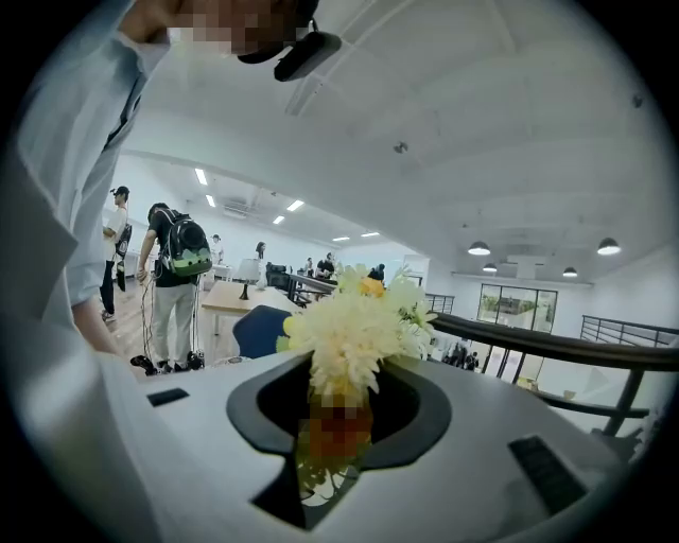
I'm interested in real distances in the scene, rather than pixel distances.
From the spot at 277,234, how far is the spot at 300,180? 422 centimeters
From the spot at 371,155, how far is the spot at 271,130? 179 centimeters
From the spot at 386,172, how far is the spot at 386,125? 95 centimeters
Estimate the distance from the camera to the spot at 386,125. 196 centimeters
